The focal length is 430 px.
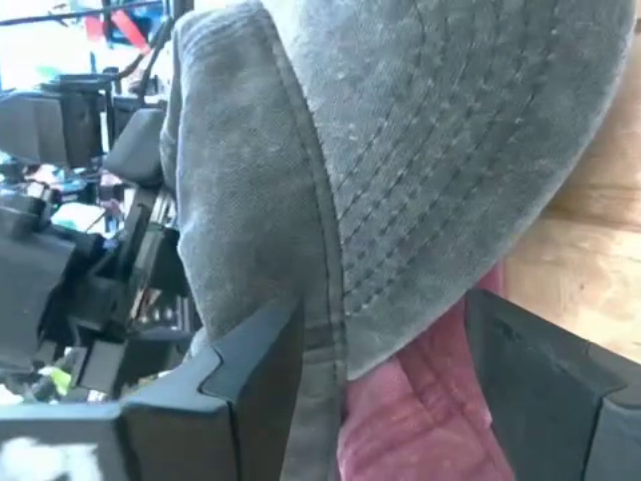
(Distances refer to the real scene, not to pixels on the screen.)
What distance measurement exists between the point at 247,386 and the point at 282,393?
0.068ft

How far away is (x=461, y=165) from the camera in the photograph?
9.9 centimetres

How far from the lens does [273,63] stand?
0.109 meters

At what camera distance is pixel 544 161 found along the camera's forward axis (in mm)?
94

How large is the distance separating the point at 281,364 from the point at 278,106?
61 millimetres

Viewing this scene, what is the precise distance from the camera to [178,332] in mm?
236

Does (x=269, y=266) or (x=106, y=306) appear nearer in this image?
(x=269, y=266)

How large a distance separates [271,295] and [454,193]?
50mm

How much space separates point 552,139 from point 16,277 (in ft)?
0.712

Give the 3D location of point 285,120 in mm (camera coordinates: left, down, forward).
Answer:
(8, -29, 106)

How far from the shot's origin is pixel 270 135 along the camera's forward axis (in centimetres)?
10.6

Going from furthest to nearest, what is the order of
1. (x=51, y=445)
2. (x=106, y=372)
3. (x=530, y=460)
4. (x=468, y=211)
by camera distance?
(x=106, y=372) > (x=468, y=211) > (x=530, y=460) > (x=51, y=445)

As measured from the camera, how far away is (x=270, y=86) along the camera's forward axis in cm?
10.8

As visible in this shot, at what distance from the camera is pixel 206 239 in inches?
4.29

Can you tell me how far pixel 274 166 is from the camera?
104 millimetres

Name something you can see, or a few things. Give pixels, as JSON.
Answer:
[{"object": "brim", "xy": [354, 279]}]

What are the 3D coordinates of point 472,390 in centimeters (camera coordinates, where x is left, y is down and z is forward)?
(-4.3, 4.2, 11.9)
